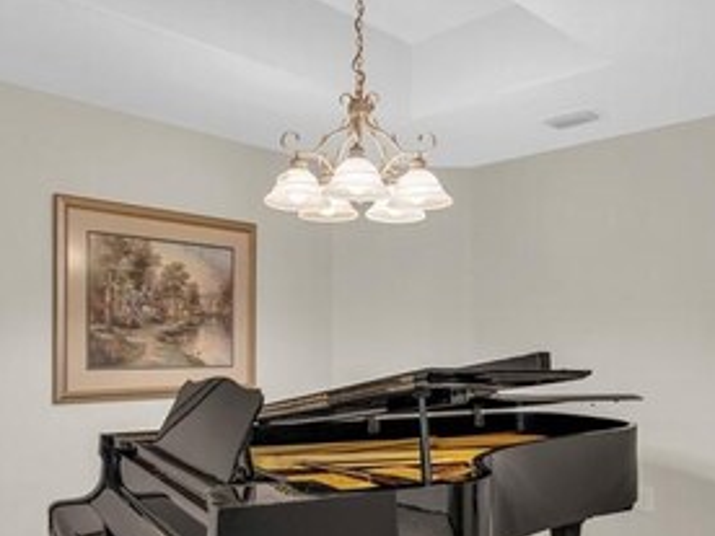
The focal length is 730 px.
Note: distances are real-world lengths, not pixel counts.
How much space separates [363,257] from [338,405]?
107 inches

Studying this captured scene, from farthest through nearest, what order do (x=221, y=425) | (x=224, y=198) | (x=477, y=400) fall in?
(x=224, y=198), (x=477, y=400), (x=221, y=425)

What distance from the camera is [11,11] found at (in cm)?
273

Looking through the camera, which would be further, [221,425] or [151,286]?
[151,286]

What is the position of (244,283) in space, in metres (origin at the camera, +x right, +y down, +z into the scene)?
(-0.61, 0.11, 4.12)

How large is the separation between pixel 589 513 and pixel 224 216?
2.47 meters

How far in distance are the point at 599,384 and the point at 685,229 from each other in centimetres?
95

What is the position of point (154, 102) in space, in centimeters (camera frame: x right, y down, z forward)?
(-93, -75, 359)

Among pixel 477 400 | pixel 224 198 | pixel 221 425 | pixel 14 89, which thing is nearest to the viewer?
pixel 221 425

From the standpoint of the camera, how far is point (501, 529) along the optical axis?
90.7 inches

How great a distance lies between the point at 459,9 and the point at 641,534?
110 inches

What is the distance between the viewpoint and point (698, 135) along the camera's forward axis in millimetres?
3687

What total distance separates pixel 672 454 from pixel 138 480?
8.98 feet

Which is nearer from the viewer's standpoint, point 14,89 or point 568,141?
point 14,89

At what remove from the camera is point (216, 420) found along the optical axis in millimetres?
1948

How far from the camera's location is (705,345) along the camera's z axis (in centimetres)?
356

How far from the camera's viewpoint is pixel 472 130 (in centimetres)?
394

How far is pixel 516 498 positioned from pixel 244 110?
2264mm

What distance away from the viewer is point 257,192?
4290 millimetres

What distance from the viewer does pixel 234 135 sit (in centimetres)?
409

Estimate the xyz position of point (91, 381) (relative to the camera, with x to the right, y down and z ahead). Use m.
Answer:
(-1.23, 0.55, 3.49)

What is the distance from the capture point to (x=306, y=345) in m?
4.47

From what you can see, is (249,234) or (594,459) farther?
(249,234)
